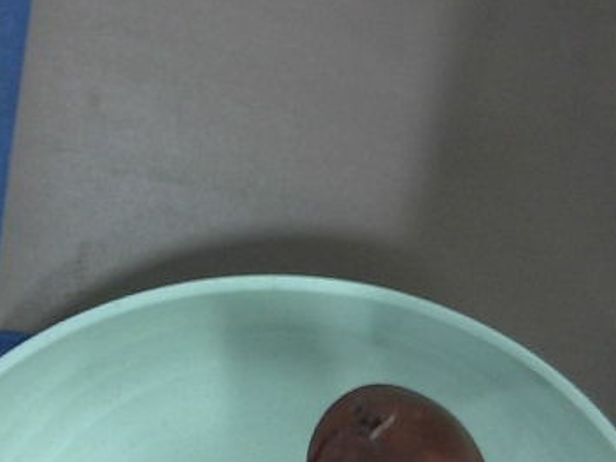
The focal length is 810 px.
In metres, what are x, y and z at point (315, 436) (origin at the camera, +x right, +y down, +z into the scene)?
(0.002, 0.045, 0.178)

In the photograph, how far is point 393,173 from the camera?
193 mm

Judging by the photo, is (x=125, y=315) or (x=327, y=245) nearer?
(x=125, y=315)

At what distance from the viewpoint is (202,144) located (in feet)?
0.627

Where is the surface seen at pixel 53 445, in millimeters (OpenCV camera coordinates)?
(-61, 52, 197)

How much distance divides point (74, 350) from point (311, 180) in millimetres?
66

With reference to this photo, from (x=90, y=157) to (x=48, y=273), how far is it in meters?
0.030

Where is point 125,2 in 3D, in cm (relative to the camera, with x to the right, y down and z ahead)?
(-4.0, -5.0, 18.5)

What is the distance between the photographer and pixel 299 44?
7.37 inches

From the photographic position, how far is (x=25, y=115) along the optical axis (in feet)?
0.622

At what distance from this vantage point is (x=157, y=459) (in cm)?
20.1

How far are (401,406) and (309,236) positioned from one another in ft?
0.166

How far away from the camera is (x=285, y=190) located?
0.193 m

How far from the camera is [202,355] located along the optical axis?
192mm

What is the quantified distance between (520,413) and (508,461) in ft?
0.051

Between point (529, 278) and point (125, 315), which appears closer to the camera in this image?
point (125, 315)

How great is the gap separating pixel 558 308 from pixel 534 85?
55 millimetres

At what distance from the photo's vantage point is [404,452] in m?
0.153

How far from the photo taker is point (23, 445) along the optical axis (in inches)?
7.64
